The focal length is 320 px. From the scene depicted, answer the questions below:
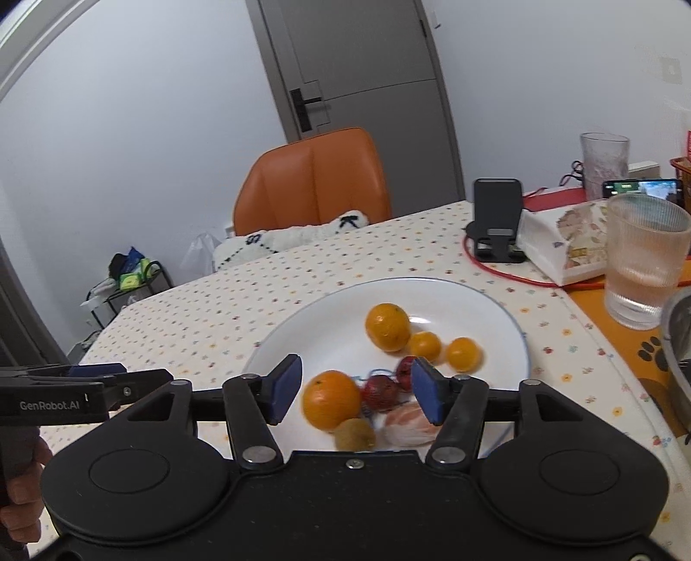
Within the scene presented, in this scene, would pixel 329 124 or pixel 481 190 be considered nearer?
pixel 481 190

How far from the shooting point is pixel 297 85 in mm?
1385

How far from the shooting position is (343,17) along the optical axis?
4.004 ft

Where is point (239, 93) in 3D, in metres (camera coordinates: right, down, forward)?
(-0.601, -0.991, 1.378)

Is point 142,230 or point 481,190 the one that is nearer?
point 481,190

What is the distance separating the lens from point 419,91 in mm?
1453

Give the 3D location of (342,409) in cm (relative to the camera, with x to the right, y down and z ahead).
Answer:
(-0.8, 7.9, 19.4)

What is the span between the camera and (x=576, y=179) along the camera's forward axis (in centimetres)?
50.4

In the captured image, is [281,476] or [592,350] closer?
[281,476]

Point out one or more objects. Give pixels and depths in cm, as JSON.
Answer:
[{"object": "phone stand", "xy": [497, 225], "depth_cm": 35.2}, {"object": "peeled pink segment", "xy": [408, 425], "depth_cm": 17.3}, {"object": "brown-green fruit", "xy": [355, 434], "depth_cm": 17.6}, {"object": "white plate", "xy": [497, 311], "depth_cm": 22.1}, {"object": "tissue box", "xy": [562, 246], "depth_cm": 24.8}]

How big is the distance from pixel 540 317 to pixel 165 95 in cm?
191.4

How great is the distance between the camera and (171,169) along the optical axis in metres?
1.51

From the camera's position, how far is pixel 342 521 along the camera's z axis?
0.04 metres

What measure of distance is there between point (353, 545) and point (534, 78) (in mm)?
1147

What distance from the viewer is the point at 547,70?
0.67 metres

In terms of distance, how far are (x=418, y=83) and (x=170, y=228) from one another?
1618 mm

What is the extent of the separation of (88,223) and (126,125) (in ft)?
2.33

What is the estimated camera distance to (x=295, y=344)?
273mm
